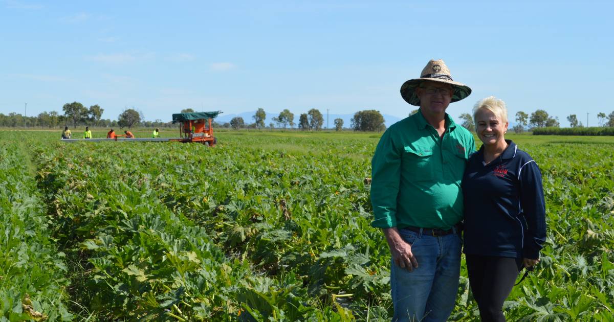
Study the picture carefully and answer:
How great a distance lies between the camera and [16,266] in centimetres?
434

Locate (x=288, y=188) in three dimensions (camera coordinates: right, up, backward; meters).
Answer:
(-0.35, -0.52, -8.59)

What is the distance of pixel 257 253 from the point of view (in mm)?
5715

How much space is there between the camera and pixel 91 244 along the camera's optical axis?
497cm

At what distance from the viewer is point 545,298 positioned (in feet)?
10.4

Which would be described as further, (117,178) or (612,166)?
(612,166)

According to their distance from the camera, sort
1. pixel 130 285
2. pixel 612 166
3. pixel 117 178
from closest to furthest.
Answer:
pixel 130 285 → pixel 117 178 → pixel 612 166

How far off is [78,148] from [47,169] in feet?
26.3

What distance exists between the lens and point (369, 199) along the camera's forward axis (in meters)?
7.70

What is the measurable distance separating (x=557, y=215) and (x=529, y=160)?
369 centimetres

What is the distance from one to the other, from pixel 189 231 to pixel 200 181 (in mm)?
3835

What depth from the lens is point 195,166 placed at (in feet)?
44.0

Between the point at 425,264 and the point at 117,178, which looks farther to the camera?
the point at 117,178

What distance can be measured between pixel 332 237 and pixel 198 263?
1.55 m

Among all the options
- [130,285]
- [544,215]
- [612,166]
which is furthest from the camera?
[612,166]

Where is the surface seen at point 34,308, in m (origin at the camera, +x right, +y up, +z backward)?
(-2.20, -1.19, -3.67)

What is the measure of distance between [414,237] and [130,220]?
3741 mm

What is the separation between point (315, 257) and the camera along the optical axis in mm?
4867

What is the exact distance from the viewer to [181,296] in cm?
372

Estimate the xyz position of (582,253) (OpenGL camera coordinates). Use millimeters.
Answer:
(3060, -1033, -5082)

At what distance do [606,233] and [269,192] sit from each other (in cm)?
472

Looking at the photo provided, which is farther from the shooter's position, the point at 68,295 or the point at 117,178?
the point at 117,178

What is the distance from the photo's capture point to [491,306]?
279 cm
